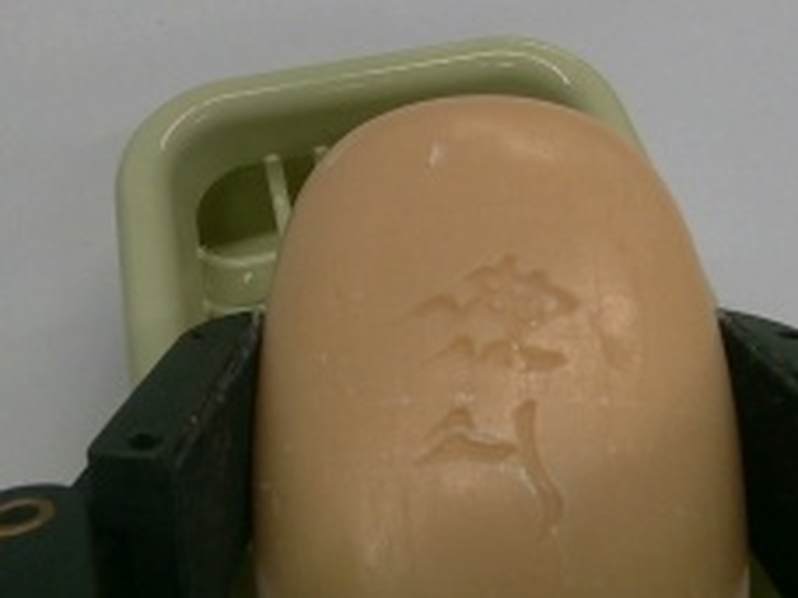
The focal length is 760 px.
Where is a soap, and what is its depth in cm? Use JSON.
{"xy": [495, 487], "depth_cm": 7.3}
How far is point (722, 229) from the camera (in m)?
0.156
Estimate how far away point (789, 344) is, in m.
0.087
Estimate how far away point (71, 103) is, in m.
0.166
